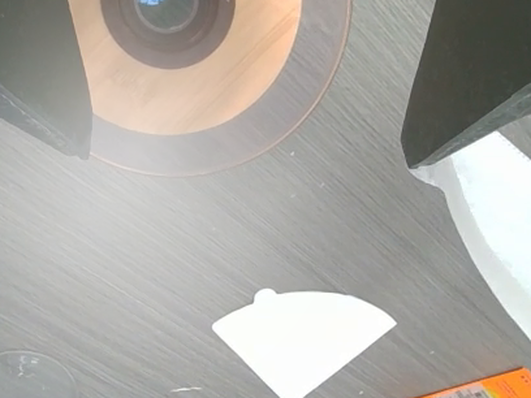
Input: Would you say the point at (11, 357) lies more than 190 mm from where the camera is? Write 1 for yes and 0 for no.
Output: 1
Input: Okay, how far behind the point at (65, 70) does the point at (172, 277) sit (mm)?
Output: 293
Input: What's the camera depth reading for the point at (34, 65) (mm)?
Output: 106
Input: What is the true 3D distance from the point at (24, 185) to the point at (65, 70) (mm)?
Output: 267
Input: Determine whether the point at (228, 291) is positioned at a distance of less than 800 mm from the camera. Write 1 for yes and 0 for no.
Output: 1
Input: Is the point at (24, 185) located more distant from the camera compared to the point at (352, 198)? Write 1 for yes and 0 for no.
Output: 0
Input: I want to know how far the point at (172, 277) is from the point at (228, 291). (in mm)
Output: 46
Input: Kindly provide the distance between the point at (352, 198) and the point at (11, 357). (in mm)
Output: 281
